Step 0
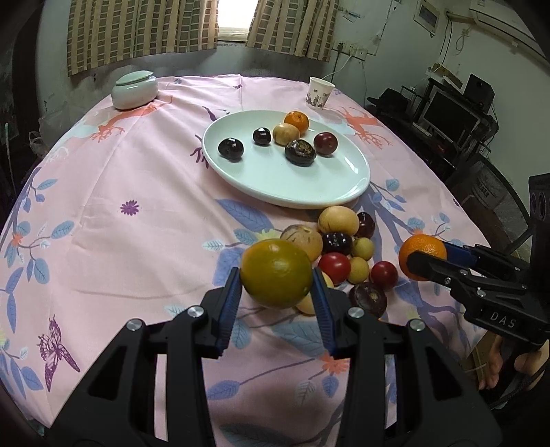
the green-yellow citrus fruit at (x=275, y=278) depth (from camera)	10.0 cm.
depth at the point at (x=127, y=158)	26.7 cm.
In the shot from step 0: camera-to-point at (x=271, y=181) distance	27.7 cm.
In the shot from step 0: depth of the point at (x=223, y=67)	94.0 cm.
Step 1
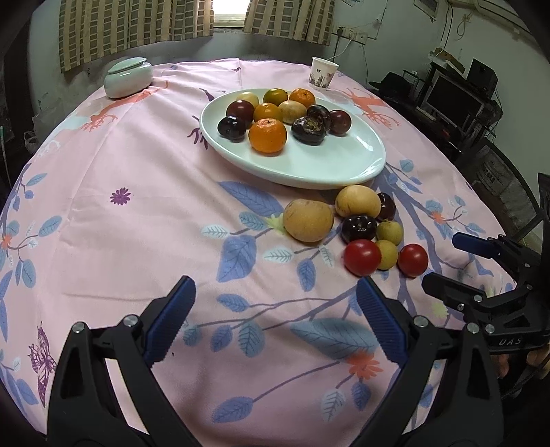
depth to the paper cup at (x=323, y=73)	43.4 cm.
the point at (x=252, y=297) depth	14.4 cm.
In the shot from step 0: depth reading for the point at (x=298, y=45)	78.9 cm.
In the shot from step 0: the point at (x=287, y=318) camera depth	16.7 cm.
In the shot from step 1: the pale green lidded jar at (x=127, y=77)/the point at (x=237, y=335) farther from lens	The pale green lidded jar at (x=127, y=77).
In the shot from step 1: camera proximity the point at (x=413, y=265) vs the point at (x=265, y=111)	The point at (x=413, y=265).
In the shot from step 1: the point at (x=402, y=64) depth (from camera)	100.1 cm.
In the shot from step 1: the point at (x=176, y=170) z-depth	21.4 cm.
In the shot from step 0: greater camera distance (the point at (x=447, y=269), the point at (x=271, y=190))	The point at (x=271, y=190).
